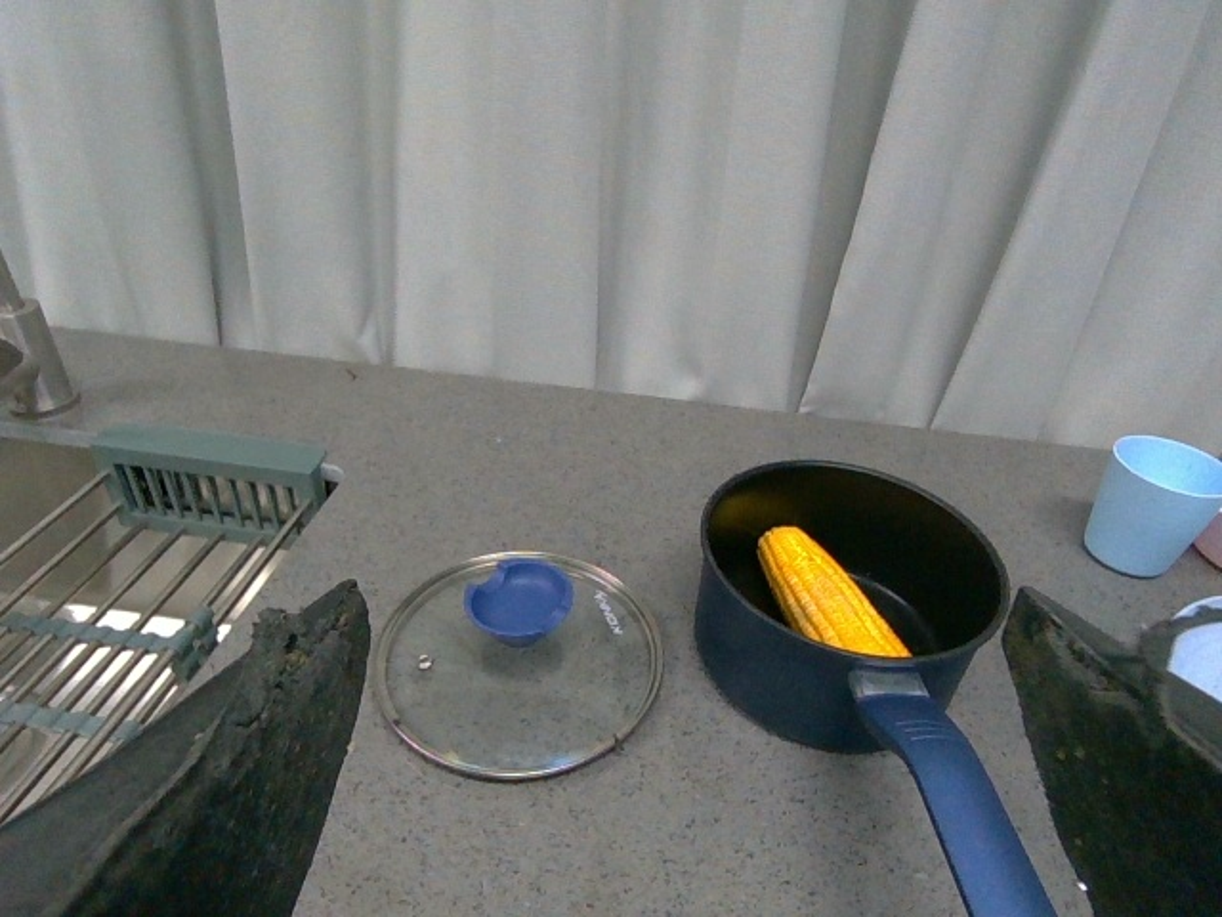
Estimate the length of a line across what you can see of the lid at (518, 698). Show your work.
Physical size: about 12.5 cm
Edges: (518, 553), (518, 780)
Apparent size = 780 - 553 = 227 px
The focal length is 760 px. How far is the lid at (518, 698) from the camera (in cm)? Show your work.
Depth = focal length * physical size / apparent size = 760 * 12.5 / 227 = 41.9 cm
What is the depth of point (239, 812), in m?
0.070
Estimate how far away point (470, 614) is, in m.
0.413
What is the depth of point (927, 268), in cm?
64.6
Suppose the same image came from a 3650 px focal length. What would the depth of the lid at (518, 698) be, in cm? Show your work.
Depth = focal length * physical size / apparent size = 3650 * 12.5 / 227 = 201.0 cm
